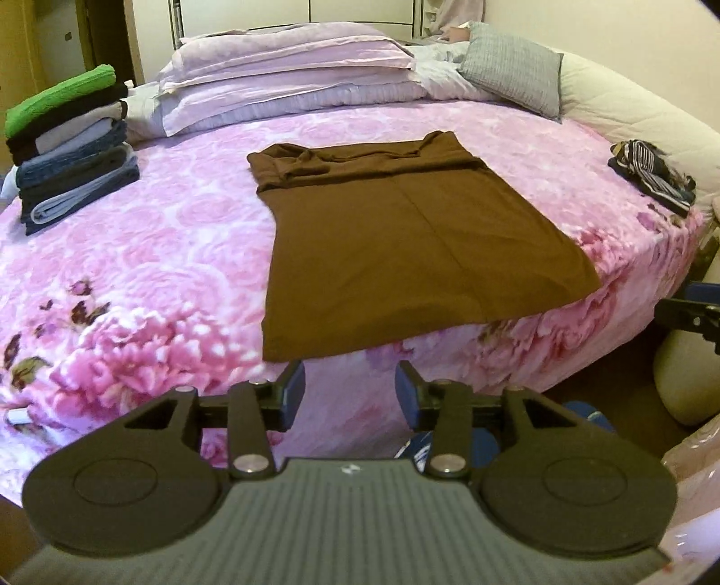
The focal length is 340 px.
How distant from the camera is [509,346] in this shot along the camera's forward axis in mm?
425

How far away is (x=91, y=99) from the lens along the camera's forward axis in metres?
0.472

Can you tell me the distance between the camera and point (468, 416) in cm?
7.9

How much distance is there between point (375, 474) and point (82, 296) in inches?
18.32

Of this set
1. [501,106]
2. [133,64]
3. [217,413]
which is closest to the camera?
[217,413]

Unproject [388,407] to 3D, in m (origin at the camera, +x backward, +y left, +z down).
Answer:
(-0.385, -0.047, 0.144)

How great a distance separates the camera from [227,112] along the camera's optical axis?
788mm

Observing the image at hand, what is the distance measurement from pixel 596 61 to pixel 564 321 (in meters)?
1.303

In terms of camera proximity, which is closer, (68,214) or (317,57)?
(68,214)

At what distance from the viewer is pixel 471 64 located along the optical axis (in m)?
0.963

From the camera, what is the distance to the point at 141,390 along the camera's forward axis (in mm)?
271

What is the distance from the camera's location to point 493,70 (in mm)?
938

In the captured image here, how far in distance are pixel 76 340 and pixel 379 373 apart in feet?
1.151

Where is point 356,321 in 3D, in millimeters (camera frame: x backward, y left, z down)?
(-324, -6, 34)

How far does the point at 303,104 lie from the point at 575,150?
79.8 cm

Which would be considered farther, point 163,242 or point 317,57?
point 317,57

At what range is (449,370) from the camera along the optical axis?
0.400m

